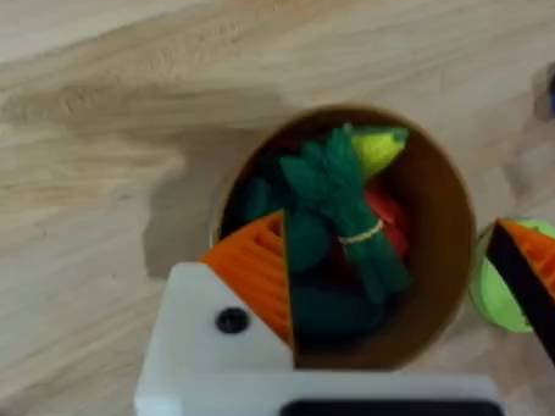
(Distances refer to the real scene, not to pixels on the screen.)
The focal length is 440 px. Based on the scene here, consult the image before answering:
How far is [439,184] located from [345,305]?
0.084 metres

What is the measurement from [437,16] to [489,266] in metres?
0.192

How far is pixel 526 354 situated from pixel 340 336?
0.221 m

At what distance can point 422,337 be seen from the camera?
0.236 meters

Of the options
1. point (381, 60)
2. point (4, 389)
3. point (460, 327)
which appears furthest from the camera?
point (460, 327)

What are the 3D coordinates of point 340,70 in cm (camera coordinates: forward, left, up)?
(31.5, -4.5, 9.8)

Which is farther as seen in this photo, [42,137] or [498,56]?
[498,56]

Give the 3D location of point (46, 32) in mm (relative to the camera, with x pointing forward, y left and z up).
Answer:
(269, 137, 104)

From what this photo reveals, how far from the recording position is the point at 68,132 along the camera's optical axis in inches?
10.77

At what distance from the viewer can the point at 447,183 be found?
23.6 centimetres

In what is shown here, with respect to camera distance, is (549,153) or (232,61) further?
(549,153)

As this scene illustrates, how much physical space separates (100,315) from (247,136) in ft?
0.486

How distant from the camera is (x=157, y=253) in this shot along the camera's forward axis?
0.944 ft

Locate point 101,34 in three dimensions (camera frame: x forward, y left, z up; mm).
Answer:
(277, 107, 106)

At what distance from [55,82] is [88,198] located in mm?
71

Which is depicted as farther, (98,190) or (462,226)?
(98,190)

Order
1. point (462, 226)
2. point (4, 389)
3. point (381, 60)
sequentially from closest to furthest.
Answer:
1. point (462, 226)
2. point (4, 389)
3. point (381, 60)

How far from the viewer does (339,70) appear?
0.315 metres

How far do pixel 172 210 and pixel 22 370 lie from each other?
13.1 cm

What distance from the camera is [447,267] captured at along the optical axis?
24.6 centimetres

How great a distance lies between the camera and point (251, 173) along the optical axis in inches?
8.77

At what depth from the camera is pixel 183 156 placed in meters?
0.290

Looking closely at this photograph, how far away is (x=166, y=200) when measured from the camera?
28.8 cm
